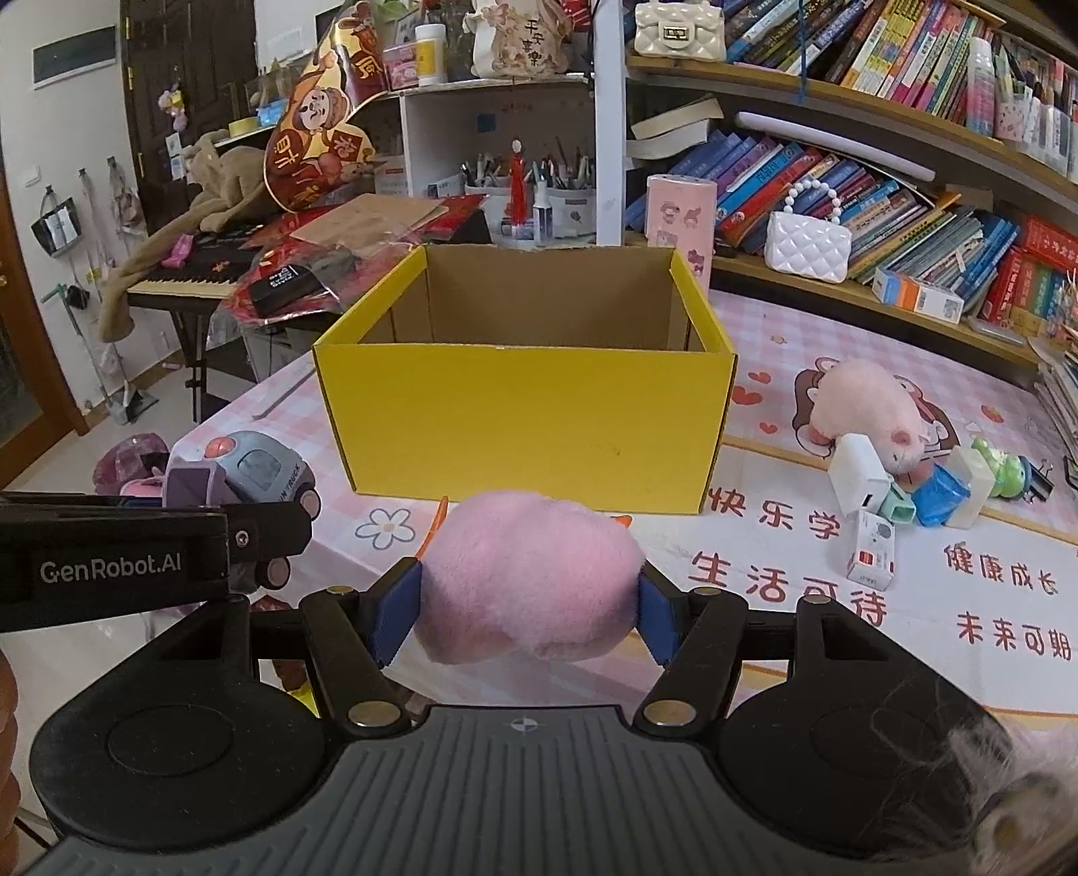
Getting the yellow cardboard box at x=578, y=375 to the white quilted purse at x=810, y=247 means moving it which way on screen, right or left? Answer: right
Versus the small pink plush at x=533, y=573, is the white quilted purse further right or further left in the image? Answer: right
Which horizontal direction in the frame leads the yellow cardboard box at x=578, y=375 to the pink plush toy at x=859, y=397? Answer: right
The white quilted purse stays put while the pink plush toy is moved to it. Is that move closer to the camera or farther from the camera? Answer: farther
